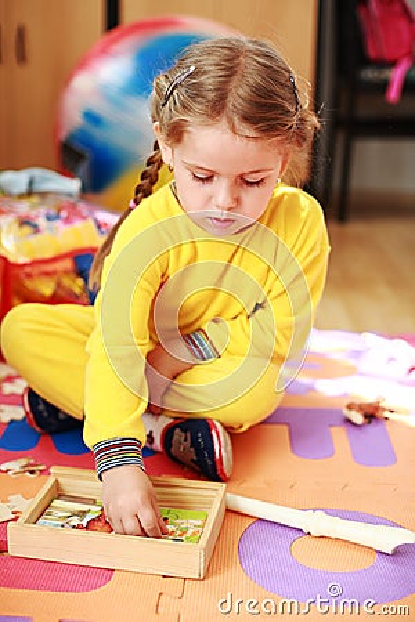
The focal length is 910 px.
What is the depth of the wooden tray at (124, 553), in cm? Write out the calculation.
Edge pixels: (6, 525), (214, 550)
Actual size ≈ 21.6 cm
Size in the image = √((214 − 6)² + (550 − 525)²) = 209 px
Distance = focal length × actual size / size in the image = 910 × 21.6 / 209 = 94.0 cm
